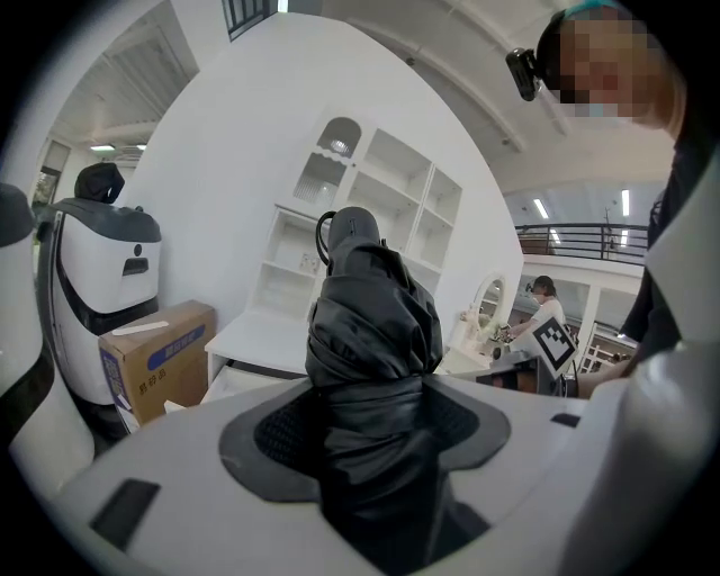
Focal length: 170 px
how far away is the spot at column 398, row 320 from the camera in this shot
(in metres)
0.09

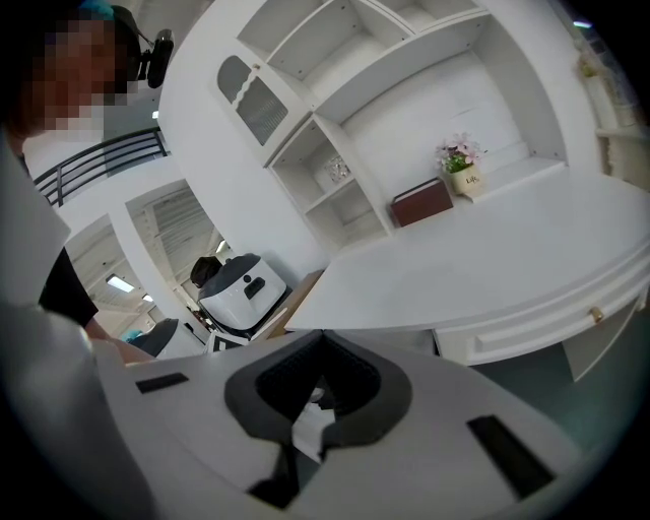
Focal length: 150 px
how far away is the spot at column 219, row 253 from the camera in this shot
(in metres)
4.37

